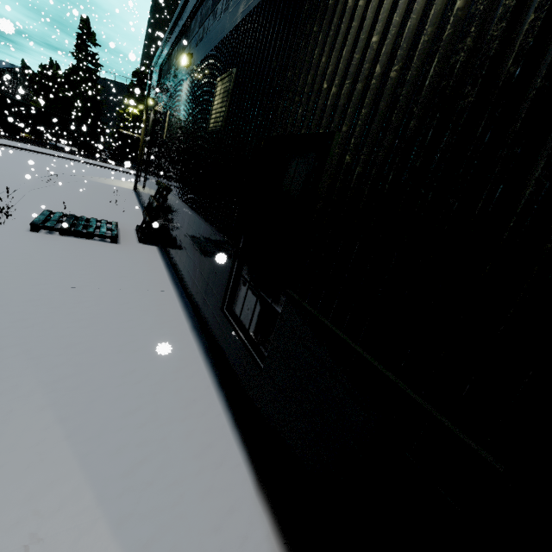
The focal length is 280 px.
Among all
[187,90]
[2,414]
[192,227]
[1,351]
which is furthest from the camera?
[187,90]

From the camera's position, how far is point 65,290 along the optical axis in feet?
16.1

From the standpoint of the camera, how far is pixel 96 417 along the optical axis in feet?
9.17

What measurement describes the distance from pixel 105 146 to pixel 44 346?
206ft

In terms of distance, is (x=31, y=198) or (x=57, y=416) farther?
(x=31, y=198)

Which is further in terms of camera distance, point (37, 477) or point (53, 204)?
point (53, 204)

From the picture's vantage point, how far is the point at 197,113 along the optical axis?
6.72 metres

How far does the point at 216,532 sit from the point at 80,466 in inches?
49.9

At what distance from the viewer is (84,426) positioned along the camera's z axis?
2.69 meters

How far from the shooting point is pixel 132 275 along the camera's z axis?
6.27m

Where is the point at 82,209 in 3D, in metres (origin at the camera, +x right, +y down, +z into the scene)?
(-7.48, -2.58, 10.66)

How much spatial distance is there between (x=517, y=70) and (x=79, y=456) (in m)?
4.04

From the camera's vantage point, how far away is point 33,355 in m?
3.30

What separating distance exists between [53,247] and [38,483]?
5.96m

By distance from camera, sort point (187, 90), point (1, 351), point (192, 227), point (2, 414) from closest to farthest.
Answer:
point (2, 414) < point (1, 351) < point (192, 227) < point (187, 90)

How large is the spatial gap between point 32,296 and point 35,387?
7.31 ft

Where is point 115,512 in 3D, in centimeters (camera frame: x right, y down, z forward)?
(-123, 182, 212)

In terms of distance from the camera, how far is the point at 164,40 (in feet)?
42.7

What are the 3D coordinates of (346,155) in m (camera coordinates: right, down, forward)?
(0.59, -1.00, 2.30)

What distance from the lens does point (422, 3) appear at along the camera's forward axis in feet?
6.04

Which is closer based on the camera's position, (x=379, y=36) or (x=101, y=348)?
(x=379, y=36)

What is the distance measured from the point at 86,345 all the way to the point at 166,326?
3.91 feet

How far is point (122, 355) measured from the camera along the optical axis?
373 centimetres
